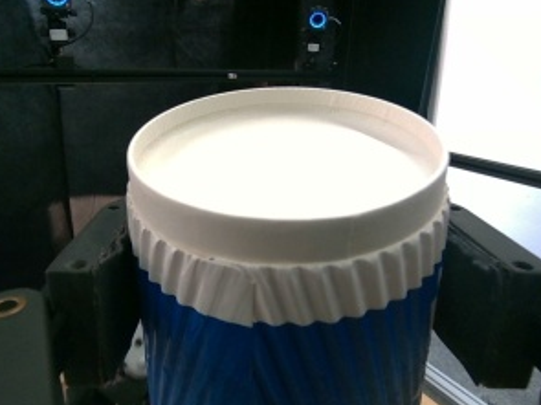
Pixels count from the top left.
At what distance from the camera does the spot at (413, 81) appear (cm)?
150.0 centimetres
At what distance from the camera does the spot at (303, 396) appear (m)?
0.064 metres
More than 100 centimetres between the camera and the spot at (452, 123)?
yes
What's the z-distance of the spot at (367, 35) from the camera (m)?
1.574 metres
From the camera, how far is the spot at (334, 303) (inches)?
2.3 inches
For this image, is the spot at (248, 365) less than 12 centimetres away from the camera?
yes
